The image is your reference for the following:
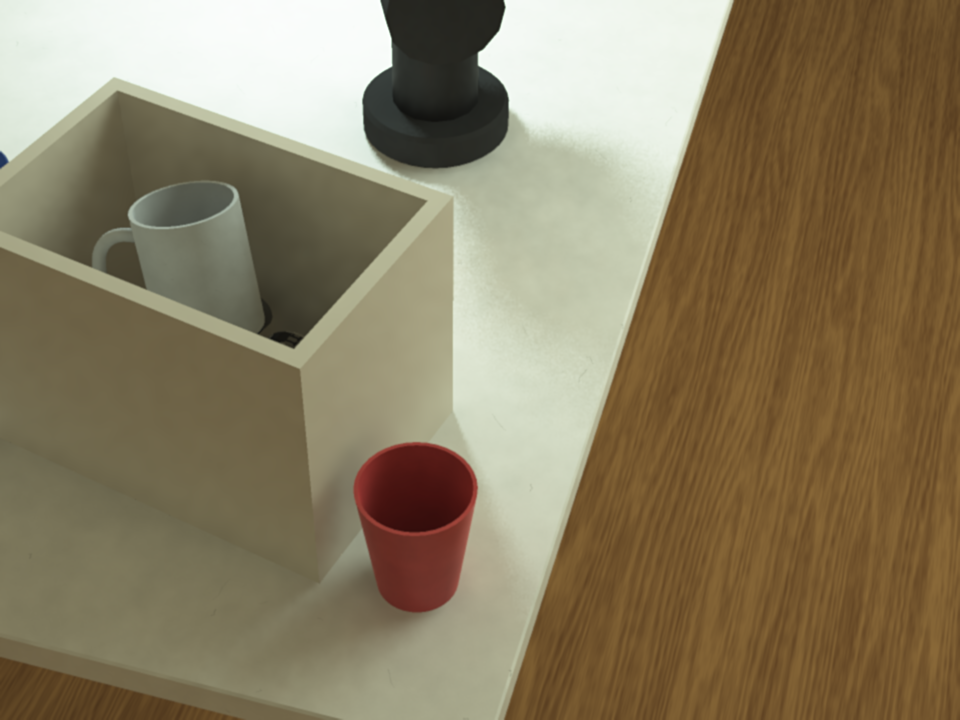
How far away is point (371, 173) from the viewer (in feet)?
3.908

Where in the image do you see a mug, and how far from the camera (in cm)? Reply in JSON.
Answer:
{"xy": [193, 251], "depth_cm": 116.3}

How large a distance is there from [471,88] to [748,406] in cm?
95.4

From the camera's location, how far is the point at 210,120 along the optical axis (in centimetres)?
123.5

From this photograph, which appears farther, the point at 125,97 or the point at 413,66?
the point at 413,66

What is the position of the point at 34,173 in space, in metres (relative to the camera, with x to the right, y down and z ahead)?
(-0.326, -0.136, 1.205)

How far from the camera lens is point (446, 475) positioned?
1.171 meters

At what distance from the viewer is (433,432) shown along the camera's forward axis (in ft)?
4.280

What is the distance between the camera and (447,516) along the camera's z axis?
3.911 ft

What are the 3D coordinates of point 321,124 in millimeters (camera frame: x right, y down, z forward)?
(-154, -228, 1600)

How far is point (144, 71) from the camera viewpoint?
5.447 feet

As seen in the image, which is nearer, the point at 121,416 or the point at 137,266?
the point at 121,416

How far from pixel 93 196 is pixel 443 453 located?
35.7 centimetres

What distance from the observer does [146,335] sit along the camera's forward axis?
3.637 feet

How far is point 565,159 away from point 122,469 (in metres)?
0.551

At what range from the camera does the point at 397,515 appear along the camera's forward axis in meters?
1.197

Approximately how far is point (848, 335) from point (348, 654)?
147.3 centimetres
